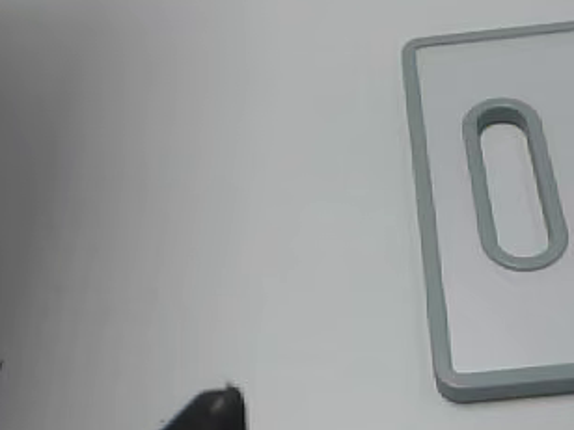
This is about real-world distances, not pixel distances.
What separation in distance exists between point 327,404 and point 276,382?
25 mm

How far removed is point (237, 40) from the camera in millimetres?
551

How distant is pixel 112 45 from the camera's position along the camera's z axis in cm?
56.6

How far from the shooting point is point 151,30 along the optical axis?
56.9 cm

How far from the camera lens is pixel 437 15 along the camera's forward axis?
0.54m

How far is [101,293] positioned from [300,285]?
0.308 ft

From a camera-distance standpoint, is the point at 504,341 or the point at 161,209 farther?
the point at 161,209

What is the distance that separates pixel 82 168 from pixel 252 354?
0.16 m

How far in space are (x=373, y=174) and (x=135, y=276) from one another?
0.13 metres

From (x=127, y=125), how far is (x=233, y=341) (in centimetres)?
16.2

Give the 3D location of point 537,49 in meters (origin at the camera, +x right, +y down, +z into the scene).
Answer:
(0.138, -0.092, 0.495)

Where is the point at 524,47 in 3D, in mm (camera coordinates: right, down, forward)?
(131, -93, 497)

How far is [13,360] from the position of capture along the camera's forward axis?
1.401 ft

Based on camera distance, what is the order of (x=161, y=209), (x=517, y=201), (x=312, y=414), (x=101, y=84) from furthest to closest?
1. (x=101, y=84)
2. (x=161, y=209)
3. (x=517, y=201)
4. (x=312, y=414)

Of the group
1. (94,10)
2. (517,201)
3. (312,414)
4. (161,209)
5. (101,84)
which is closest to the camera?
(312,414)

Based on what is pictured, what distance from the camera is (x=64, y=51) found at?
22.41 inches

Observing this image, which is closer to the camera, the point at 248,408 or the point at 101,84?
the point at 248,408

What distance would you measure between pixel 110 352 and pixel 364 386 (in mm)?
116

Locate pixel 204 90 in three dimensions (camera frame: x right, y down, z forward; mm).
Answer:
(-46, -70, 526)

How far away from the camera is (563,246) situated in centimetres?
40.7

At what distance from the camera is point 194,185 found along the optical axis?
47.9cm

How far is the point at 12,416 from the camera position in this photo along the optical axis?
408mm

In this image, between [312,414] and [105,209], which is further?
[105,209]
